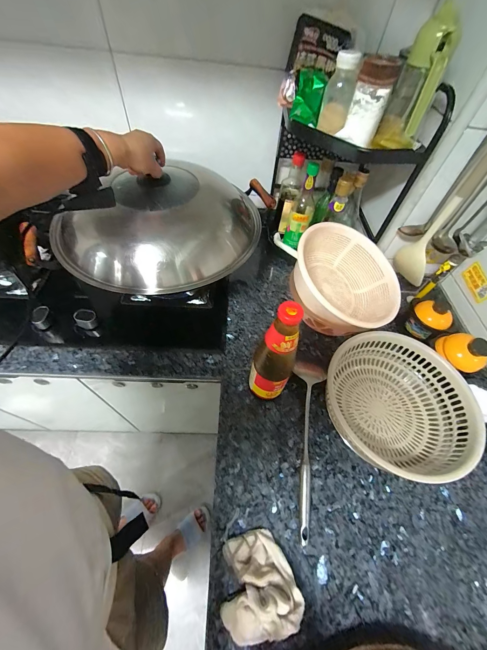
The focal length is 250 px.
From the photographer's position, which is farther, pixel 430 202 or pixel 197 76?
pixel 197 76

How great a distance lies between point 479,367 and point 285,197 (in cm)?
65.2

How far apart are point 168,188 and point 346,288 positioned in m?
0.495

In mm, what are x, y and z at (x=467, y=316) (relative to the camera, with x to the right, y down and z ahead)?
(588, -22, 667)

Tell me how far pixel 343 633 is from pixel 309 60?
3.375ft

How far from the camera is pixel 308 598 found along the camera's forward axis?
39.8 centimetres

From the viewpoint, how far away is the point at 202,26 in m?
1.077

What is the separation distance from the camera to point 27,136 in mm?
284

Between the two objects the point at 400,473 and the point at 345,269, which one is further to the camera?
the point at 345,269

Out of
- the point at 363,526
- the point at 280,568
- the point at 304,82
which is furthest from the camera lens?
the point at 304,82

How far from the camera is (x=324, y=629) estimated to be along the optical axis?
0.374 metres

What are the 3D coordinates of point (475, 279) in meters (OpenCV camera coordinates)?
(0.574, -0.112, 0.630)

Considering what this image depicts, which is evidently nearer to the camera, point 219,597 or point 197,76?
point 219,597

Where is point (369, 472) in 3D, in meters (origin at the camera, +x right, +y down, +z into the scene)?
(0.247, 0.288, 0.498)

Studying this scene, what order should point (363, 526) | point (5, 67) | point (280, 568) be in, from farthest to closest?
point (5, 67)
point (363, 526)
point (280, 568)

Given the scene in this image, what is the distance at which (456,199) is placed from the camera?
473 millimetres

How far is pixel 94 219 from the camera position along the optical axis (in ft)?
1.818

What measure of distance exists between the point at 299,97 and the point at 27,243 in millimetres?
621

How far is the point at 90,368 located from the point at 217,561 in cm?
45.1

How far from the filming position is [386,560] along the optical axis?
42.5 cm

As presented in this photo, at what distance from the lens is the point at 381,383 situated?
60.3 cm

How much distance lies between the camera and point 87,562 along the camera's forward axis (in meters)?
0.263

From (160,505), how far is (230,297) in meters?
1.025
